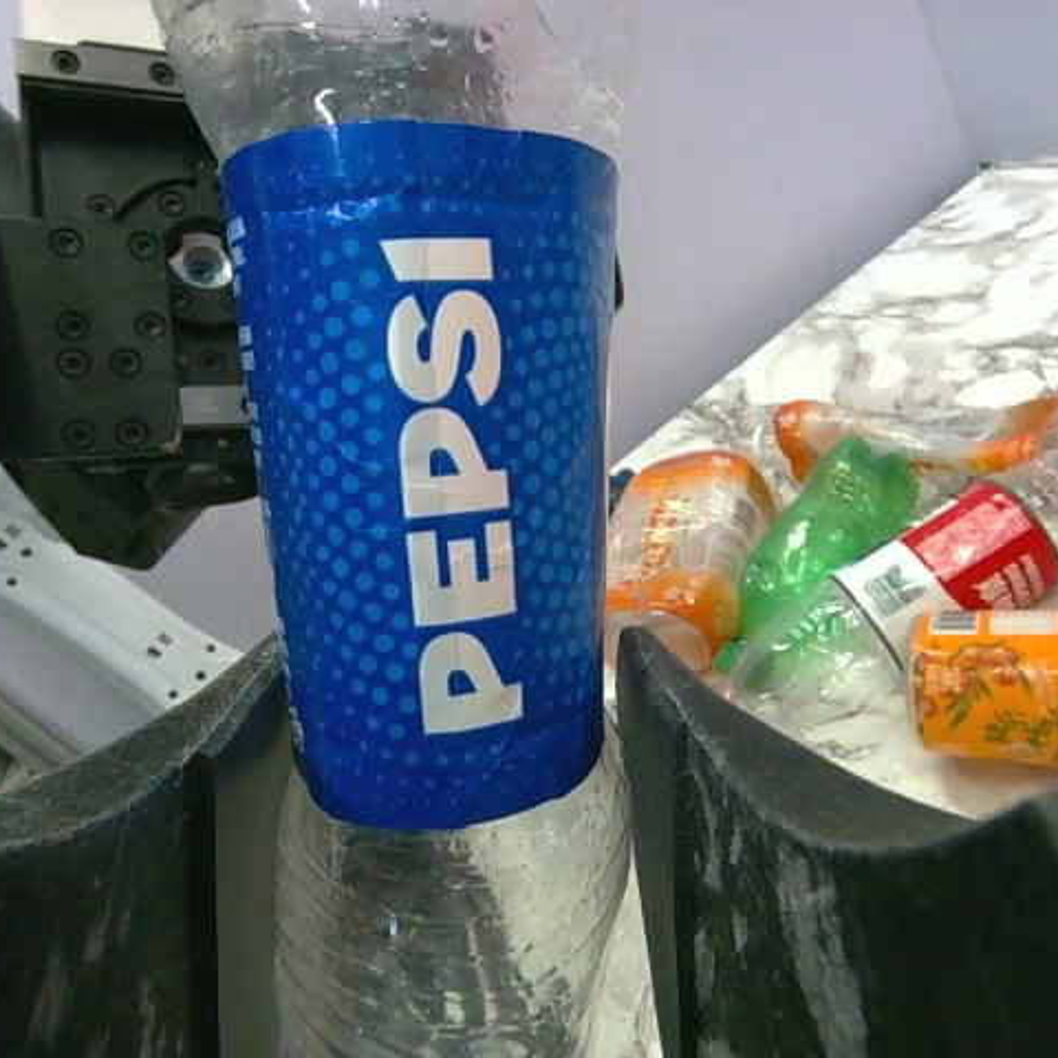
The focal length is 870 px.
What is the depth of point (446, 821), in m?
0.103
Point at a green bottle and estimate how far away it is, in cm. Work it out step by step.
Location: (856, 505)
Opposite edges: (744, 574), (908, 462)
Size in the image = sqrt((908 - 744)^2 + (574 - 462)^2) = 199 px
Physical size: about 11.3 cm
Distance from the camera = focal length * physical size / size in the image = 870 * 11.3 / 199 = 49.4 cm
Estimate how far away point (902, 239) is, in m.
0.800
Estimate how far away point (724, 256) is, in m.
0.812
